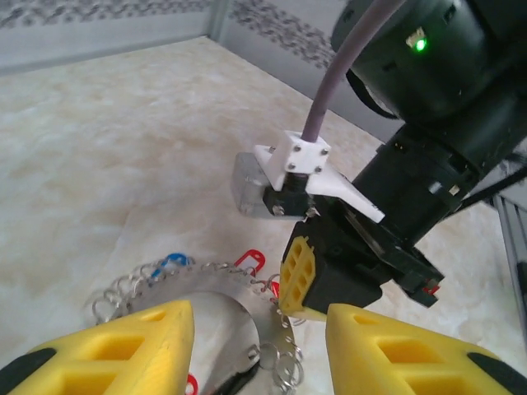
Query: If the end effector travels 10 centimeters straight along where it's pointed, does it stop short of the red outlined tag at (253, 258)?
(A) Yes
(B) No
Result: A
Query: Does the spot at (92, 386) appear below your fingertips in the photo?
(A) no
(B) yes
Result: B
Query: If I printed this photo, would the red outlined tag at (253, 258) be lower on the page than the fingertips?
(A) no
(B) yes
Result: A
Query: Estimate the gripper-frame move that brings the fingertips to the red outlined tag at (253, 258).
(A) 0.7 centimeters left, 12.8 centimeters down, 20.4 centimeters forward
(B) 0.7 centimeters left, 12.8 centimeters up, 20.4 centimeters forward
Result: A
